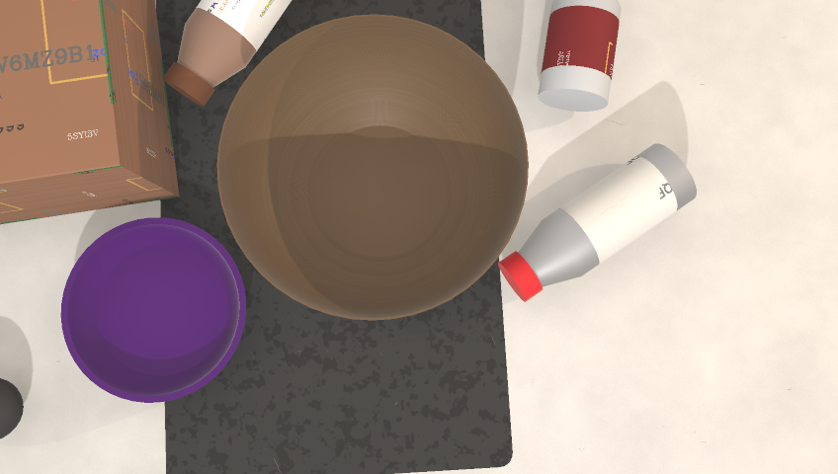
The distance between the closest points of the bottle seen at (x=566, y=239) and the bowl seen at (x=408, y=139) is 18 mm.
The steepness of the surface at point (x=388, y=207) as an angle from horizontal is 0 degrees.
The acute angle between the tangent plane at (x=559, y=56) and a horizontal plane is 41 degrees.
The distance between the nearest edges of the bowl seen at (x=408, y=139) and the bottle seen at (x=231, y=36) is 43 mm.
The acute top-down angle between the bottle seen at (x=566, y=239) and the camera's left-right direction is 34 degrees.
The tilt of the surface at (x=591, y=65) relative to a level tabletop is 13 degrees.
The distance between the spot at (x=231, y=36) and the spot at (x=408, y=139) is 129 mm.
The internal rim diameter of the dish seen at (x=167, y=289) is 107 mm.
